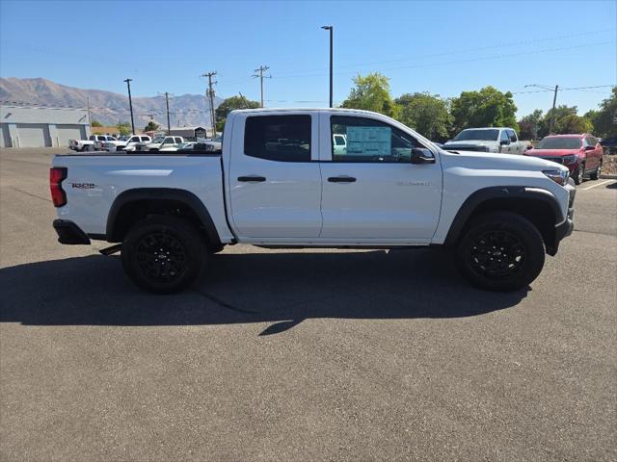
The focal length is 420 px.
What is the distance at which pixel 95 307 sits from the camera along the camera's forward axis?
14.3ft

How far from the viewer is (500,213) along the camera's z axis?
453 centimetres

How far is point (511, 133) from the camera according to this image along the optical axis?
17.5 metres

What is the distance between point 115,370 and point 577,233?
753cm

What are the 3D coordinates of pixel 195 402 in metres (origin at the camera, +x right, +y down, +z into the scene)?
(-0.75, 1.13, 2.79)

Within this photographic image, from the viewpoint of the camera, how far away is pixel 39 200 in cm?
1149

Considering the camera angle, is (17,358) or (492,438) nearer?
(492,438)

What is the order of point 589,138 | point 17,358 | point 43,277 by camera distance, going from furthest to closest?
point 589,138 > point 43,277 > point 17,358

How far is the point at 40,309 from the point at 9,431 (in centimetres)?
206

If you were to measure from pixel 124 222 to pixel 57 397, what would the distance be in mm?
2292

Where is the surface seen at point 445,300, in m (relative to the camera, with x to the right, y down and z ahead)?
(1.44, 0.73, 4.42)

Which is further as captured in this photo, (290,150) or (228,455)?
(290,150)

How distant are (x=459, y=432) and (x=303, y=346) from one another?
1402 millimetres

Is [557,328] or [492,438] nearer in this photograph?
[492,438]

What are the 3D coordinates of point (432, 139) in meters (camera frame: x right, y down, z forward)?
(18.30, -13.60, 62.47)

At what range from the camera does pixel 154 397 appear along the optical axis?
9.36ft

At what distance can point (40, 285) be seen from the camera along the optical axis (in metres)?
5.02

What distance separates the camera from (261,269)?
554 cm

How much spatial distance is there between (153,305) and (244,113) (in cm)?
227

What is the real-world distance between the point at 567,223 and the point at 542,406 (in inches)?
99.4

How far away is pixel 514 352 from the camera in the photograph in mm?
3383

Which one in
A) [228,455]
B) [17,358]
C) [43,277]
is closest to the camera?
[228,455]

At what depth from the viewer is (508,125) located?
240ft
